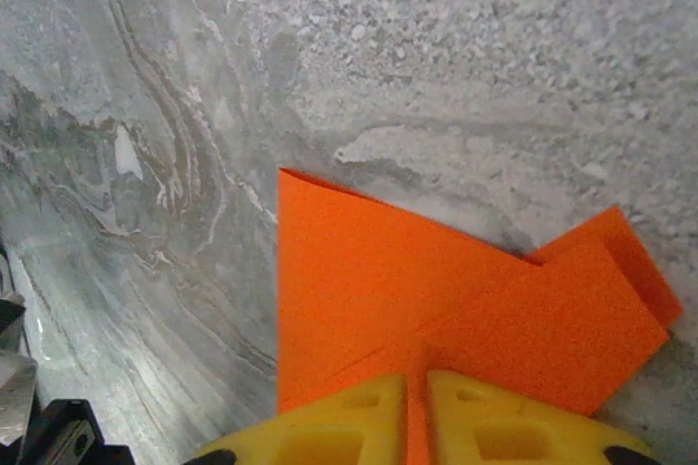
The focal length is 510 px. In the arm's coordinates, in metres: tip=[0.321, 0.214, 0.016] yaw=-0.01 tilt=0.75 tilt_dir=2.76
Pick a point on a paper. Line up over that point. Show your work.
Paper: at (389, 281)
Spot straight below the gripper: (432, 388)
Error right in the image ≈ -0.008 m
Error up in the image ≈ 0.021 m
Image right, in the arm's axes = (cos(yaw), sin(yaw)) = (cos(-0.01), sin(-0.01)) = (1.000, -0.010)
Image up, in the arm's axes = (-sin(yaw), cos(yaw)) = (0.010, 1.000)
Move = error right · image right + error up · image up = -0.008 · (1.000, -0.010) + 0.021 · (0.010, 1.000) = (-0.008, 0.021) m
New position = tip + move = (0.321, 0.214) + (-0.008, 0.021) = (0.313, 0.235) m
Length of the move = √((-0.008)² + 0.021²) = 0.022 m
Lined up already (within 0.02 m)? 0.022 ≥ 0.02, so no
